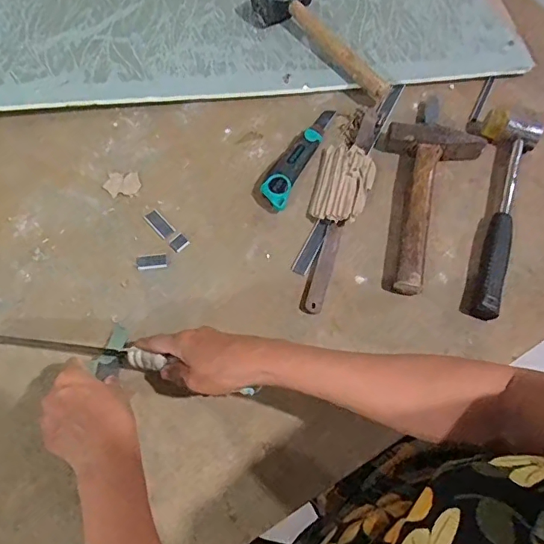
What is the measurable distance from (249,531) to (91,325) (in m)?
0.270

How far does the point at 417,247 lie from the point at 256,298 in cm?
19.5

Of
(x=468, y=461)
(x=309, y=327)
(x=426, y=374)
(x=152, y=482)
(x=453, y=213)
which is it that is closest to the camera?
(x=468, y=461)

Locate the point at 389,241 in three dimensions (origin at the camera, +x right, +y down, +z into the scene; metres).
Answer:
(0.142, -0.037, 0.586)

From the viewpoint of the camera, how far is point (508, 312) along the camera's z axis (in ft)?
1.830

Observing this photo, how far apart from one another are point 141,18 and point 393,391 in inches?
25.30

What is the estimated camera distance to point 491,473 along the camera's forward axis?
0.280 meters

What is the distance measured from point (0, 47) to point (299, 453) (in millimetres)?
677

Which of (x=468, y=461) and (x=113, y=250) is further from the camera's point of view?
(x=113, y=250)

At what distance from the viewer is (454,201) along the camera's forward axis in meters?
0.621

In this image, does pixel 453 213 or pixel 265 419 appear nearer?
pixel 265 419

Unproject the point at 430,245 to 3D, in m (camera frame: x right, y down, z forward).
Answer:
(0.195, -0.032, 0.596)

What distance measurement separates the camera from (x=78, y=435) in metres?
0.390

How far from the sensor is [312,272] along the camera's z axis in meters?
0.572

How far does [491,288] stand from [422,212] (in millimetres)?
118

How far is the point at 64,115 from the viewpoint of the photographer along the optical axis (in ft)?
2.163

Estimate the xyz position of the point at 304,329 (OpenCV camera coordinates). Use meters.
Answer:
(0.036, 0.064, 0.542)

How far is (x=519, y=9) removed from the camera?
2.476 ft

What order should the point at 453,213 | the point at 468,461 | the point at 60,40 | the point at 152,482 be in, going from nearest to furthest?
the point at 468,461 < the point at 152,482 < the point at 453,213 < the point at 60,40

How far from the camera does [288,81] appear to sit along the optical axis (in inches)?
27.16

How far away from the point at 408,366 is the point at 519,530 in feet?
0.583

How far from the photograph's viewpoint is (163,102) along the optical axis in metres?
0.673
